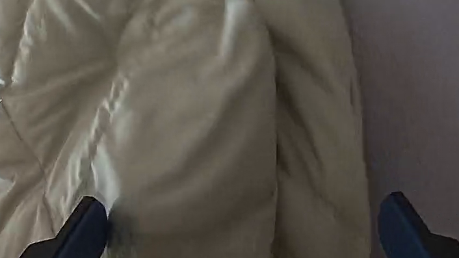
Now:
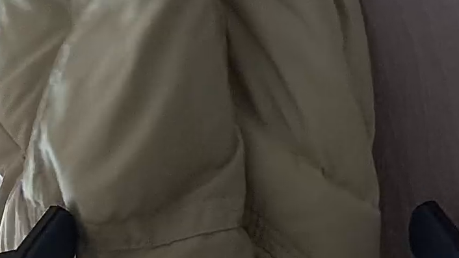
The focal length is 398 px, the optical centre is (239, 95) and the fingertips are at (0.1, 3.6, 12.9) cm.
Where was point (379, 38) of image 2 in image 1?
[370, 116]
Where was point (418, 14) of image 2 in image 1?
[406, 100]
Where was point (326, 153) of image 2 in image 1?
[339, 201]
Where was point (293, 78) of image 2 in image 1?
[320, 141]
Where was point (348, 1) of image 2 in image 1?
[354, 82]
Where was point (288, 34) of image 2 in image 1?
[319, 105]
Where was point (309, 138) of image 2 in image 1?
[327, 189]
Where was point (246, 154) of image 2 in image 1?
[278, 197]
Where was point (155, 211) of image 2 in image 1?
[205, 234]
